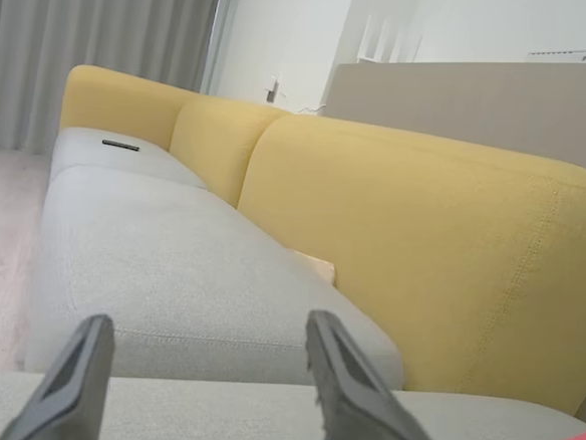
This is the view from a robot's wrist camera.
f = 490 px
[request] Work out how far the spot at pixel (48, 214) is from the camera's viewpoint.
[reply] around 112 cm
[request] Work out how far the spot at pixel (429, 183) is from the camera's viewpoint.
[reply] around 95 cm
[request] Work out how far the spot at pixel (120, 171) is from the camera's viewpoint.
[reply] around 149 cm
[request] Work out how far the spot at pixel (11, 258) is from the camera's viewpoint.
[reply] around 149 cm
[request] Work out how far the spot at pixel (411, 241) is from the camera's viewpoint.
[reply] around 95 cm
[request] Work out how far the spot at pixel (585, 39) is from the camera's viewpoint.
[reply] around 144 cm
